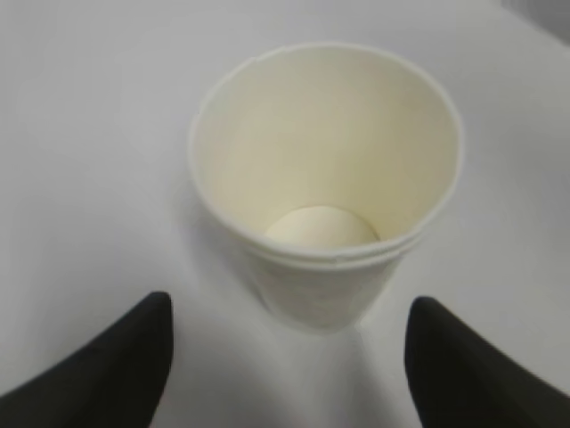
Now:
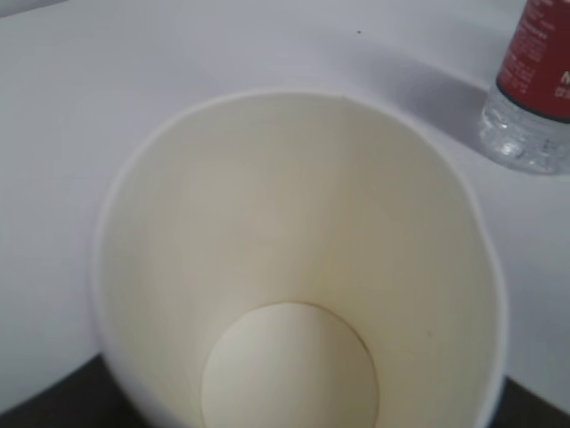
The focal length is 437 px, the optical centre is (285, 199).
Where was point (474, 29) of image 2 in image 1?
out of view
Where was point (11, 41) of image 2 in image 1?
out of view
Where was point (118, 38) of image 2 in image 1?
out of view
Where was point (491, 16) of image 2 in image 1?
out of view
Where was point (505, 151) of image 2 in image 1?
out of view
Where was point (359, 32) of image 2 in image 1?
out of view
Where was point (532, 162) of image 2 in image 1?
out of view
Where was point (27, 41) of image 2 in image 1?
out of view
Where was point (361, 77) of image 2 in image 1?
out of view
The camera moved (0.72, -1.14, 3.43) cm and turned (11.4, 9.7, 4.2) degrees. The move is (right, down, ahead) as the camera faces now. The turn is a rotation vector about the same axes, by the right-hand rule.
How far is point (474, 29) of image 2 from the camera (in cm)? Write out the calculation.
In image 1: out of view, so can't triangulate
Depth ≈ 33.9 cm
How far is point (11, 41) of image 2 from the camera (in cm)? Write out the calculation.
In image 1: out of view, so can't triangulate
Depth ≈ 32.3 cm
